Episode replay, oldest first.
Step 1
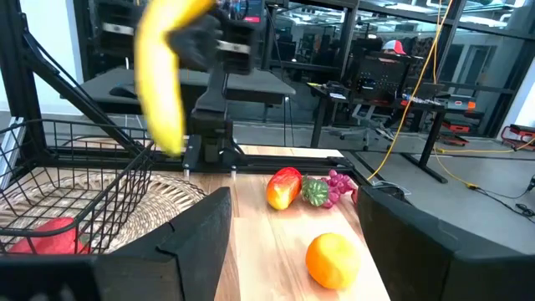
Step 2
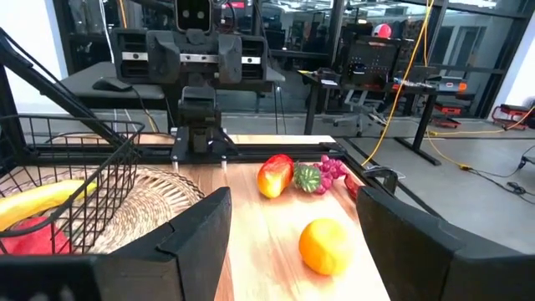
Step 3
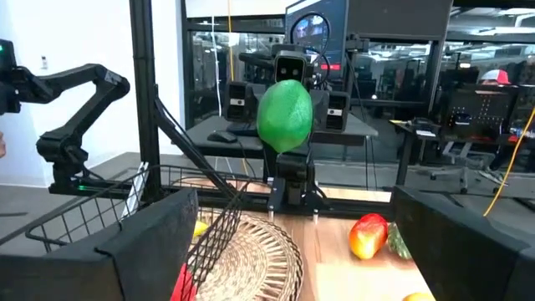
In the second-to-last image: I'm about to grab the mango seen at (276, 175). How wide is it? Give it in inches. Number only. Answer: 2.5
